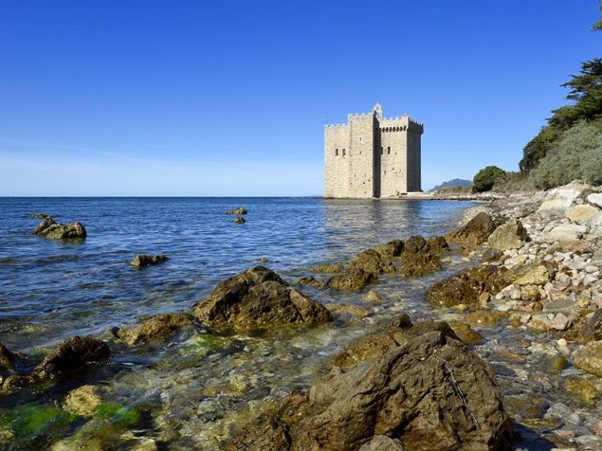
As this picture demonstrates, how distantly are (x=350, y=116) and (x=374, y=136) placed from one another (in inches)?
198

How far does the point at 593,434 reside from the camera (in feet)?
10.9

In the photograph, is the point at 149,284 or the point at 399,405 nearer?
the point at 399,405

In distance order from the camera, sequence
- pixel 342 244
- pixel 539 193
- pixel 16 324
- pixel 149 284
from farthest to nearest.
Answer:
pixel 539 193, pixel 342 244, pixel 149 284, pixel 16 324

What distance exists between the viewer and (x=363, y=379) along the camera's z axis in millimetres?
3204

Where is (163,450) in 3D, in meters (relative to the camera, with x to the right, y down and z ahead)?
(-1.08, 1.78, 3.51)

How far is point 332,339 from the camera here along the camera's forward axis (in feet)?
19.8

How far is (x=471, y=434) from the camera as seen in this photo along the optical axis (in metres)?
3.00

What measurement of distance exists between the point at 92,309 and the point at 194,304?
1869 millimetres

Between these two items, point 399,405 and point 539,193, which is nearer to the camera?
point 399,405

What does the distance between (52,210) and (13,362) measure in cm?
6100

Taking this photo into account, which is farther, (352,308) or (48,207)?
(48,207)

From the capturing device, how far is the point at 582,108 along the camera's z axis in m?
34.2

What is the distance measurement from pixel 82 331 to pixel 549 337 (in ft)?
21.3

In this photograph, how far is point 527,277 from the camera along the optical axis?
737 cm

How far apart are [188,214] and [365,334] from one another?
4583 cm

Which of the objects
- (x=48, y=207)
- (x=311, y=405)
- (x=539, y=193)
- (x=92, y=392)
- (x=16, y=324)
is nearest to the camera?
(x=311, y=405)

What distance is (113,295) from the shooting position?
9.13 meters

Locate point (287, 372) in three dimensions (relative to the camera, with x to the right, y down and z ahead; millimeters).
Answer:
(-146, 1648, 4945)

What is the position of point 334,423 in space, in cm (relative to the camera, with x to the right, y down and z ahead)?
(24, 140, 311)

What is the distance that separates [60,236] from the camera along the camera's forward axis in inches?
829

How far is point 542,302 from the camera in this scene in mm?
6636

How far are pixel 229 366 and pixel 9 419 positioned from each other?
84.4 inches
